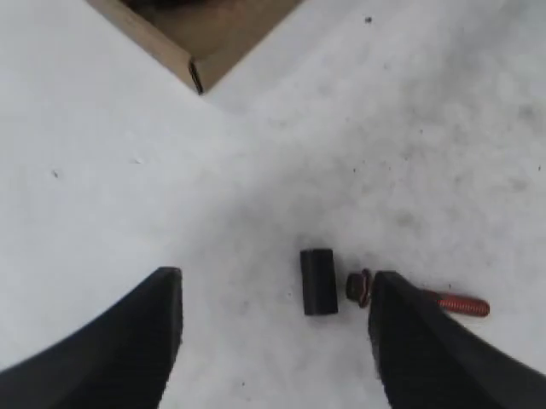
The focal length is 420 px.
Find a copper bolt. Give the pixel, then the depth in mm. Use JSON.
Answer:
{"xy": [463, 304], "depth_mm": 228}

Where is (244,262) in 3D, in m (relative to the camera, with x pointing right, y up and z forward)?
(-0.016, -0.043, 0.237)

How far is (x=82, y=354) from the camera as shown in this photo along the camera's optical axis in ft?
0.24

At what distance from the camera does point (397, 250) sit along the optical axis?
0.24 meters

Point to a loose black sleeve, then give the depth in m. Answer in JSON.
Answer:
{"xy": [318, 281], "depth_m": 0.221}

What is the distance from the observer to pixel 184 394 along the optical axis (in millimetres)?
219

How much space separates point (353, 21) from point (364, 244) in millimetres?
149

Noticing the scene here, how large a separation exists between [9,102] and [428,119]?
258 mm

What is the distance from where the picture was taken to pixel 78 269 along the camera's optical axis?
234 millimetres

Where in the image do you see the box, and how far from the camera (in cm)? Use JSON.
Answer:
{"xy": [182, 60], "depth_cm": 22.8}

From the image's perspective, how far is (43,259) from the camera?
0.23m

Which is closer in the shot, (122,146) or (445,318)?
(445,318)

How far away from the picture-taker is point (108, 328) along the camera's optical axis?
0.269 ft

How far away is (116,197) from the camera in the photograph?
0.24 meters

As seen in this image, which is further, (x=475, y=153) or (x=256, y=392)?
(x=475, y=153)

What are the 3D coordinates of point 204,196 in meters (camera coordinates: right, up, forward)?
(-0.041, -0.006, 0.247)

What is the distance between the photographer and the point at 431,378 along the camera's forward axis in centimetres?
8.1

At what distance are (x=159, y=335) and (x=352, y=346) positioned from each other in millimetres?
154

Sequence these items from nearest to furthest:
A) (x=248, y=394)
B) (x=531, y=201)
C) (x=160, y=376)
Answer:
(x=160, y=376)
(x=248, y=394)
(x=531, y=201)

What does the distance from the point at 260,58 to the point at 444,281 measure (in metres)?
0.17
